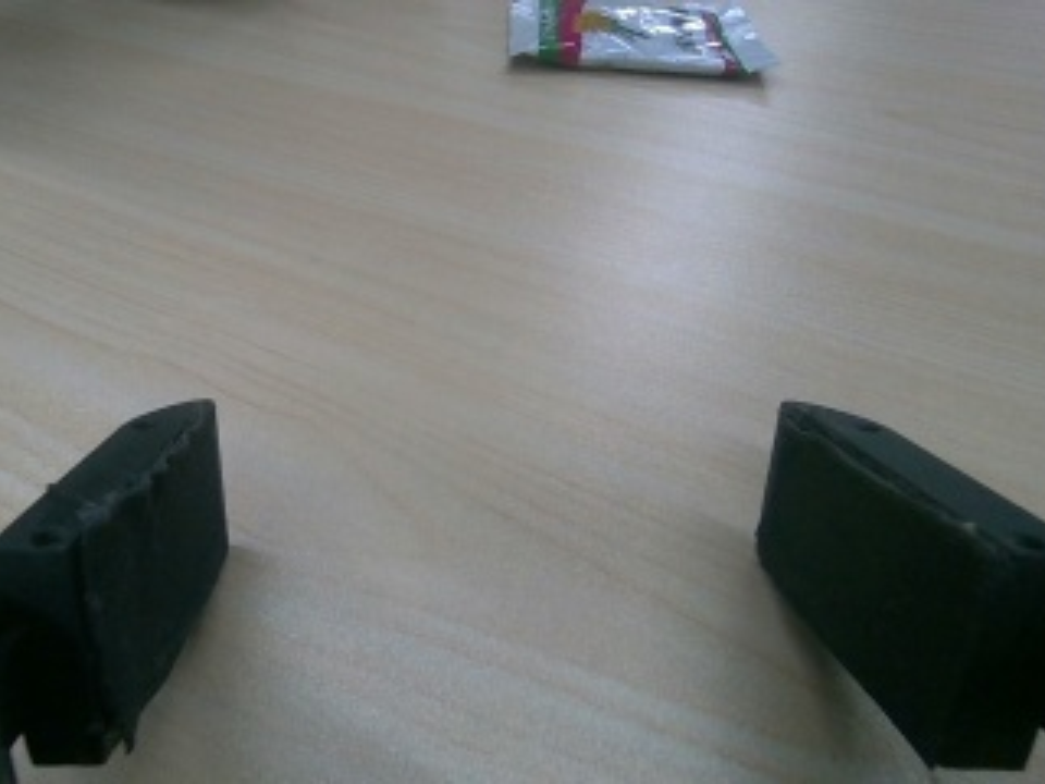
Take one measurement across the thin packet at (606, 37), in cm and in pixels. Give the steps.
Actual size: about 8.2 cm
Edge pixels: (511, 37), (759, 37)
Size in the image = 759 - 511 = 248 px
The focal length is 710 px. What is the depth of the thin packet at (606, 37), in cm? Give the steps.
Distance from the camera = focal length * actual size / size in the image = 710 * 8.2 / 248 = 23.5 cm
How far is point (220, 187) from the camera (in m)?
0.17
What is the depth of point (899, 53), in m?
0.24
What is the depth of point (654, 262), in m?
0.15
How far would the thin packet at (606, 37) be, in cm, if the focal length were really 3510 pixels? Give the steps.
Distance from the camera = focal length * actual size / size in the image = 3510 * 8.2 / 248 = 116.1 cm
